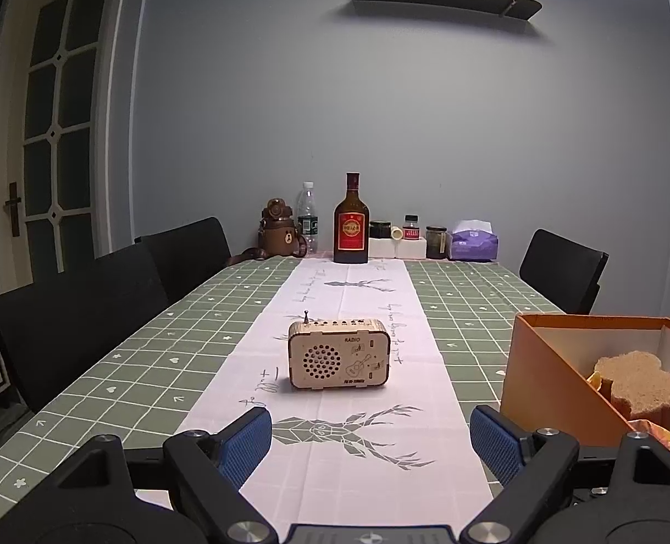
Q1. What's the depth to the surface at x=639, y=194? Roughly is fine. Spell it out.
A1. one thousand one hundred fifty-eight millimetres

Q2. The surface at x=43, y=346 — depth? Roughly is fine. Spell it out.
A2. four hundred thirty-two millimetres

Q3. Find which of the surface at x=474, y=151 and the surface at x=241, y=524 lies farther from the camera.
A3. the surface at x=474, y=151

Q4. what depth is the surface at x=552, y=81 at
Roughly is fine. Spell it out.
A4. one thousand one hundred eleven millimetres

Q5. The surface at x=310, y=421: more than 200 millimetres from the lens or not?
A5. yes

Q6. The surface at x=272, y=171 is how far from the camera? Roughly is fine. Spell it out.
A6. one thousand two hundred fifty-one millimetres

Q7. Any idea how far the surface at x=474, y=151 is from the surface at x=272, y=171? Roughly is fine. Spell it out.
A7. six hundred twenty-six millimetres

